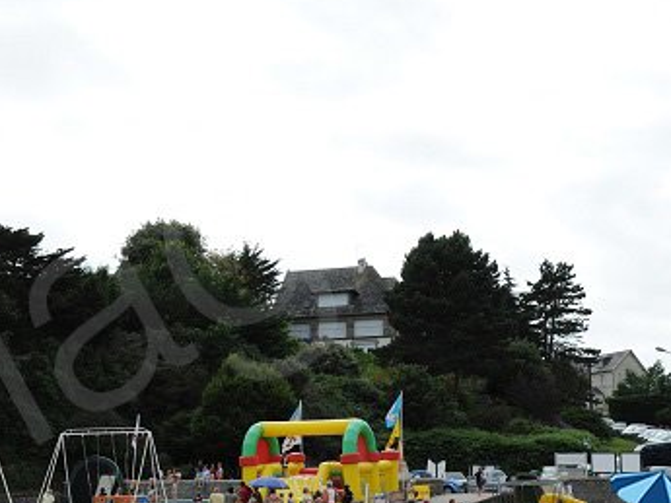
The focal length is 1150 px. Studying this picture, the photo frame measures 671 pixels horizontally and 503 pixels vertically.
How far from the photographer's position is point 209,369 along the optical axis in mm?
53543

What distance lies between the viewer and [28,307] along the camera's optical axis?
4765 cm

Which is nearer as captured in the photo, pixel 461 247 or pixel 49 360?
pixel 49 360

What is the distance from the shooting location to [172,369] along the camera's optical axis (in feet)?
171

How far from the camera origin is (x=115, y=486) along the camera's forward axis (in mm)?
37389

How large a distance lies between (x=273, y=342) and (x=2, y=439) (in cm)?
1785

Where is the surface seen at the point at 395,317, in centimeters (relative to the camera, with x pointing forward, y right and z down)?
(6885, 358, 393)

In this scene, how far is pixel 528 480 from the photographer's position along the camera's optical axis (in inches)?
1870

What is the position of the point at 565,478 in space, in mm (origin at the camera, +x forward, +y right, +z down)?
(45050, 8836, 8761)

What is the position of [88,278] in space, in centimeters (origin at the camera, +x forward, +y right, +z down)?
(5097, -1098, 121)

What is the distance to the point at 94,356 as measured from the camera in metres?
50.0

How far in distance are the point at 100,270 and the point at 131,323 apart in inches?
122

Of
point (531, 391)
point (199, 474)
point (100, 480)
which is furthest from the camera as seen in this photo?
point (531, 391)

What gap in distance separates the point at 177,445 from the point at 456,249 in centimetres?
2657

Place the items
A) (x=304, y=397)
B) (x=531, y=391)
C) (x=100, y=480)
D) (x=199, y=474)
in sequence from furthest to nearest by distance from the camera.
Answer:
(x=531, y=391) → (x=304, y=397) → (x=199, y=474) → (x=100, y=480)

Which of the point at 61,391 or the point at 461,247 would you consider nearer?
the point at 61,391

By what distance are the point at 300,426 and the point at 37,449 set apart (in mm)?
12273

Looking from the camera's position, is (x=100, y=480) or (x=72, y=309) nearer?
(x=100, y=480)

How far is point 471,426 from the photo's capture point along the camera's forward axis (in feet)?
201

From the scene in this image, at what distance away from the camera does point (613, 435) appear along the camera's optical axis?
74.0 m

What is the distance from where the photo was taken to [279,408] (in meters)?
48.7

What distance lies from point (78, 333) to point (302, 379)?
11290 millimetres

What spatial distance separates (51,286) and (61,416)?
19.0ft
